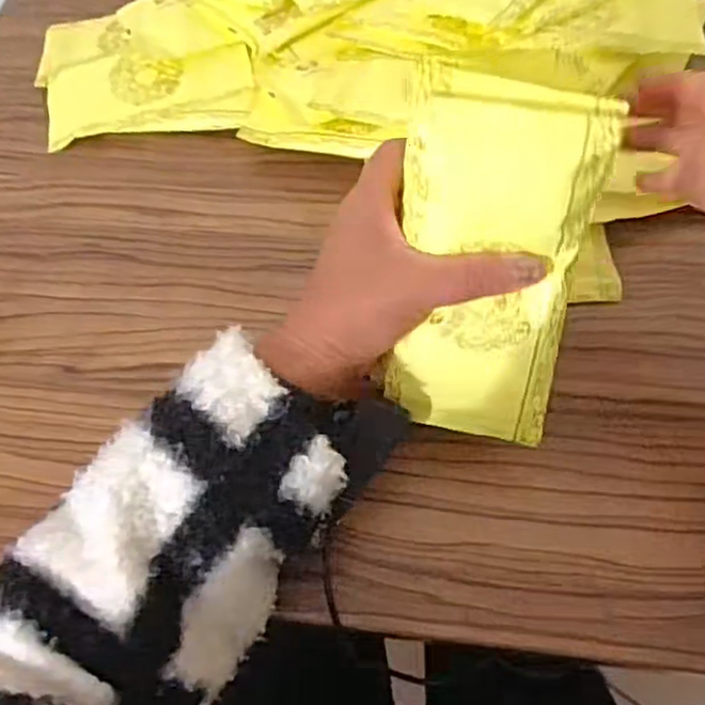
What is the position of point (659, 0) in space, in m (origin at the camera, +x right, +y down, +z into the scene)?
(0.235, -0.270, 0.527)

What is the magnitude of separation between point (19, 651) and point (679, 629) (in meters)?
0.313

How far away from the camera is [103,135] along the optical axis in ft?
1.826

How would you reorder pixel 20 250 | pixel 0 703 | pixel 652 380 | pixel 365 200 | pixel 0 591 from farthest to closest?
pixel 20 250
pixel 652 380
pixel 365 200
pixel 0 591
pixel 0 703

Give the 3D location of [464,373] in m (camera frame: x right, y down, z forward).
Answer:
(0.058, 0.011, 0.359)

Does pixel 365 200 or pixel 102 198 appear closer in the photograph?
pixel 365 200

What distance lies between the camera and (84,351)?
0.472 meters

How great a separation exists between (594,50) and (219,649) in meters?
0.472

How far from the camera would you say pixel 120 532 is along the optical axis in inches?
12.09

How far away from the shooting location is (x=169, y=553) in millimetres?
310

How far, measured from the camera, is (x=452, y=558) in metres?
0.382

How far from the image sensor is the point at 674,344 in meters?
0.430

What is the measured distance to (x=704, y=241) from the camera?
451 millimetres

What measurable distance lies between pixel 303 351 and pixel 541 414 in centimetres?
13.0

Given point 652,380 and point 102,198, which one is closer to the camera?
point 652,380

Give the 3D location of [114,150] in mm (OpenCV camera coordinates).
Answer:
(-189, -161, 548)

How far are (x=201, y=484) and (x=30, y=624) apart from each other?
0.092m

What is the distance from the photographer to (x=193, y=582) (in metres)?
0.313

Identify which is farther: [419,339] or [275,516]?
[419,339]

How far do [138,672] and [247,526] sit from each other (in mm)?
78

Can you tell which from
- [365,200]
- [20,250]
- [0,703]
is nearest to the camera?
[0,703]

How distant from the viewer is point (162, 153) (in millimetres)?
542

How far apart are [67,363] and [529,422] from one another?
0.306 m
